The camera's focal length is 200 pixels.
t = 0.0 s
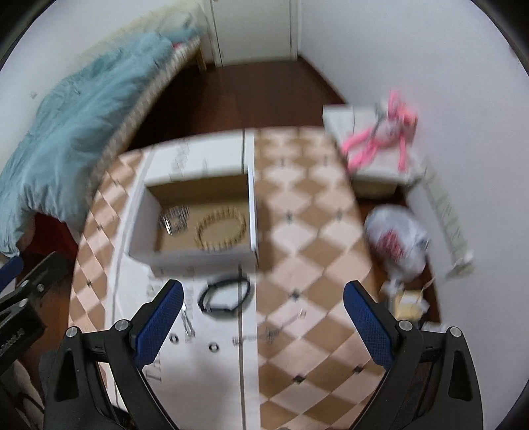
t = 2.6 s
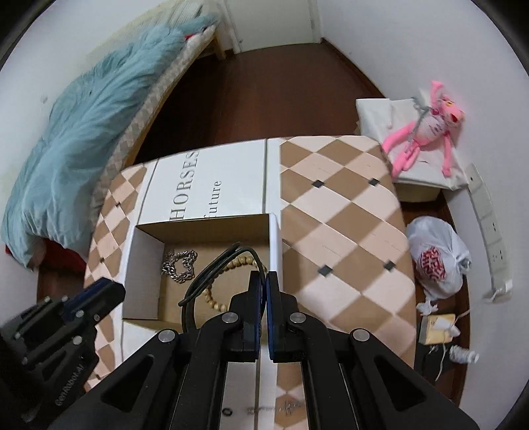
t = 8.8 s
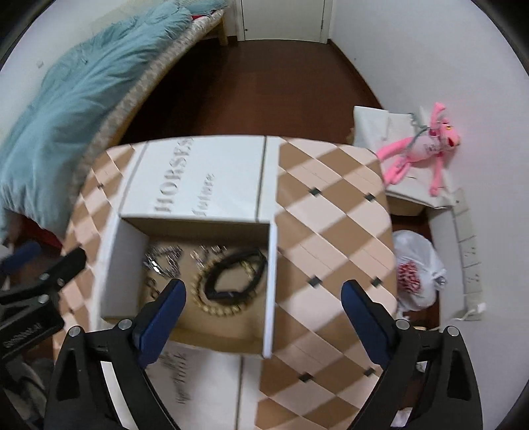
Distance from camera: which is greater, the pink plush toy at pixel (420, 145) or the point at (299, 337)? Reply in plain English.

Given the pink plush toy at pixel (420, 145) and the point at (299, 337), the farther one from the lens is the pink plush toy at pixel (420, 145).

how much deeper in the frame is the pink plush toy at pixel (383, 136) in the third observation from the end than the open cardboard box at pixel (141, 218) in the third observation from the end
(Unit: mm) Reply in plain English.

The front-to-back separation from the open cardboard box at pixel (141, 218) in the third observation from the end back to the pink plush toy at pixel (383, 136) in the third observation from the end is 378 mm.

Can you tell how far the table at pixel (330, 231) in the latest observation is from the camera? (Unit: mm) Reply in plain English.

The depth of the table at pixel (330, 231) in the latest observation is 249 mm.

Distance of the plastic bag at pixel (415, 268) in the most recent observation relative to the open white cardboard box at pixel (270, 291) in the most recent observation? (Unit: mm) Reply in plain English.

The plastic bag at pixel (415, 268) in the most recent observation lies at a distance from the open white cardboard box at pixel (270, 291) in the most recent observation of about 551 mm.

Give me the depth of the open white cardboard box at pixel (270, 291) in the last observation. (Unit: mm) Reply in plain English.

The z-distance from the camera to the open white cardboard box at pixel (270, 291) in the last observation is 159 mm.

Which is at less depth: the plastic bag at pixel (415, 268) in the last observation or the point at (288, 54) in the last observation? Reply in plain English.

Weighing the plastic bag at pixel (415, 268) in the last observation against the point at (288, 54) in the last observation for camera distance, the nearer is the plastic bag at pixel (415, 268) in the last observation.

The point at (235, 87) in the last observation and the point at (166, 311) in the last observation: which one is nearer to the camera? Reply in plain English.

Between the point at (235, 87) in the last observation and the point at (166, 311) in the last observation, the one more in the foreground is the point at (166, 311) in the last observation.

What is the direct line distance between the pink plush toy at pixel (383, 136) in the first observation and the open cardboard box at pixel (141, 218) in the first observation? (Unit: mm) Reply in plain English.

The vector from the pink plush toy at pixel (383, 136) in the first observation to the open cardboard box at pixel (141, 218) in the first observation has a length of 835 mm.

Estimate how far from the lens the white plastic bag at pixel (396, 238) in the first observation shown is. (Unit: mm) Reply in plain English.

From the lens, the white plastic bag at pixel (396, 238) in the first observation shown is about 551 mm away.

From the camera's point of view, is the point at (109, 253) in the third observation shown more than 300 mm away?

No

